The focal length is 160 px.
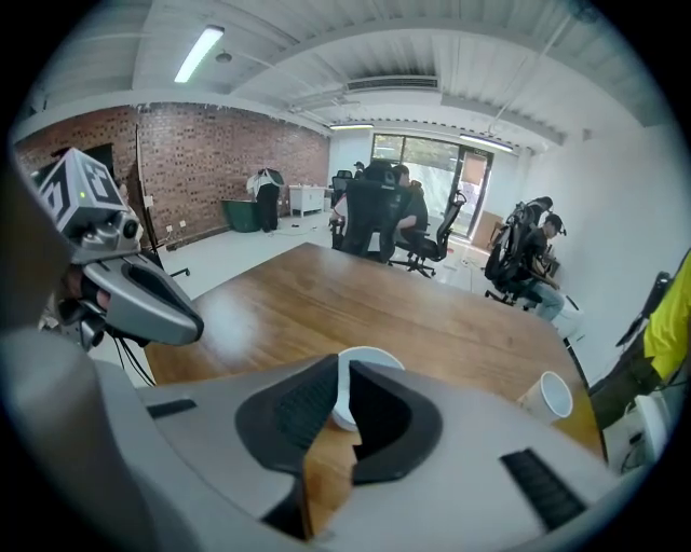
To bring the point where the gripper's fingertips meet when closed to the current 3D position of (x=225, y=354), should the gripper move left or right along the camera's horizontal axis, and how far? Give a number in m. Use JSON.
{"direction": "left", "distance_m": 0.191}

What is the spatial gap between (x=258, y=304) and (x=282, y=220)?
380.2 cm

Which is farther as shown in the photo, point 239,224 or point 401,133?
point 401,133

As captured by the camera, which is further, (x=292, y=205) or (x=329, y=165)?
(x=329, y=165)

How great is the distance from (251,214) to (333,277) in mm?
3001

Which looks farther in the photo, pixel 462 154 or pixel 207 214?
pixel 462 154

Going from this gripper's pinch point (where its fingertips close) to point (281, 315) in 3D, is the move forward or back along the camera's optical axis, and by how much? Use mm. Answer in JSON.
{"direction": "forward", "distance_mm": 204}

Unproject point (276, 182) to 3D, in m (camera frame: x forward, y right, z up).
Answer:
(2.638, -1.248, 1.664)

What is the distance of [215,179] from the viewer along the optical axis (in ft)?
7.29

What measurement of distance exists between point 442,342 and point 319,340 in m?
0.24

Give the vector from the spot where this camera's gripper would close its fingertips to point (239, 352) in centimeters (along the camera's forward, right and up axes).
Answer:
(12.0, -16.8, -7.8)

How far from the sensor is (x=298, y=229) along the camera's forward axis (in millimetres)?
3171

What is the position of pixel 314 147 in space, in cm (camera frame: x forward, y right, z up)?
(390.2, -85.5, 358.5)

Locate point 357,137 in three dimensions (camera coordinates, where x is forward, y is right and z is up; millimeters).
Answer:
(3996, 387, 4037)

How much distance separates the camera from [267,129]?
8.538ft

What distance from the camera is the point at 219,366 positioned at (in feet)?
0.65

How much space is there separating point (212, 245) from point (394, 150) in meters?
4.95

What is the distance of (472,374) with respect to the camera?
215 millimetres

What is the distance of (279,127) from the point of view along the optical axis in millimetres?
2795

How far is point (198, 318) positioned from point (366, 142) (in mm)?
5521

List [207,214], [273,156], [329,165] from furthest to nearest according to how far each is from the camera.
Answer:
[329,165], [273,156], [207,214]

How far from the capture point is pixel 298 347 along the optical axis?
25.3 centimetres

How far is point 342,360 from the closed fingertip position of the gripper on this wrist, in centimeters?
5.8

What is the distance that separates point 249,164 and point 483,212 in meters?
5.57

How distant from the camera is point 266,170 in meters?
2.49

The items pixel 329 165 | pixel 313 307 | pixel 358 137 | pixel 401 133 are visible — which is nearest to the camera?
pixel 313 307

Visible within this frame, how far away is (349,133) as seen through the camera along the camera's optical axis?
4.02 metres
